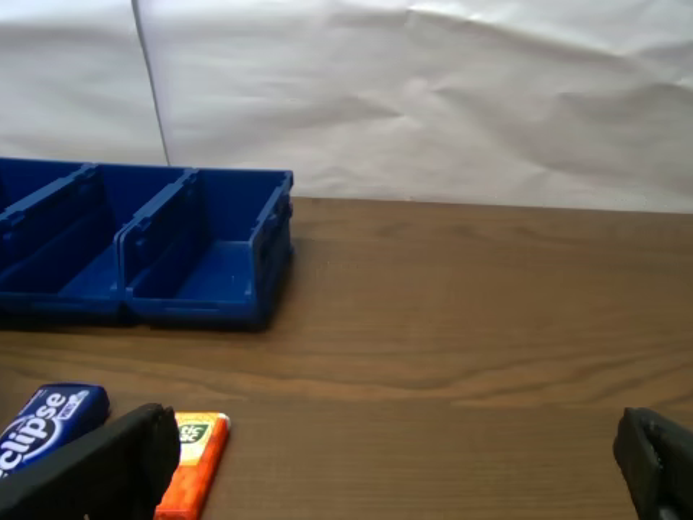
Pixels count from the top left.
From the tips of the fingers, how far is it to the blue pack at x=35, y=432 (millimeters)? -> 249
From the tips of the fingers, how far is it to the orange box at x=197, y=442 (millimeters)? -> 207
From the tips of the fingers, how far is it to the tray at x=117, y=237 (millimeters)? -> 299
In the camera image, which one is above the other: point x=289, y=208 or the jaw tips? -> point x=289, y=208
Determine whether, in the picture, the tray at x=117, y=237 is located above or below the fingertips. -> above
